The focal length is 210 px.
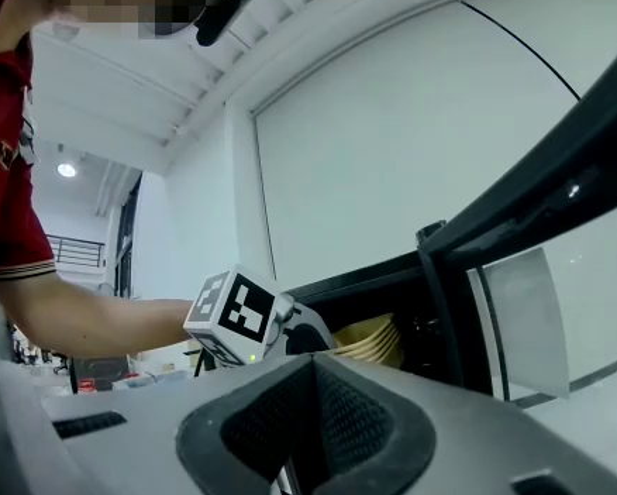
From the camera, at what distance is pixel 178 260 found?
5.043 feet

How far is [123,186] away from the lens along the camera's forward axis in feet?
13.74

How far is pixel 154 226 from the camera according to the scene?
2020 mm

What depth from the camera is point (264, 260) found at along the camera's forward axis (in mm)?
1205

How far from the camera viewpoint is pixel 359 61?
1.08m

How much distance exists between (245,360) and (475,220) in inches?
8.81

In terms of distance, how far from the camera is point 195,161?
5.402 feet

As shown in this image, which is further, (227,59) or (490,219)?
(227,59)

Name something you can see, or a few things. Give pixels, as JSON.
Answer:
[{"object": "container", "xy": [371, 337]}]

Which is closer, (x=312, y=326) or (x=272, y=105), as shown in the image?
(x=312, y=326)

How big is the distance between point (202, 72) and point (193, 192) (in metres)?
1.07

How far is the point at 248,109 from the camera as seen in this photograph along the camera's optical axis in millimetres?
1565

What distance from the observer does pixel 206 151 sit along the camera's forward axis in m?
1.55

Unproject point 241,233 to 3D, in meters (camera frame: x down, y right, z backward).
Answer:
(-0.079, -0.373, -1.154)

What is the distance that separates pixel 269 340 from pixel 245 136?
158.8 cm

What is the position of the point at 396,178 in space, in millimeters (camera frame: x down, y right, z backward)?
(-306, 388, -874)

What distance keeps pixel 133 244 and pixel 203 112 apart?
2.13m

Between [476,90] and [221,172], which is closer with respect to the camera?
[476,90]
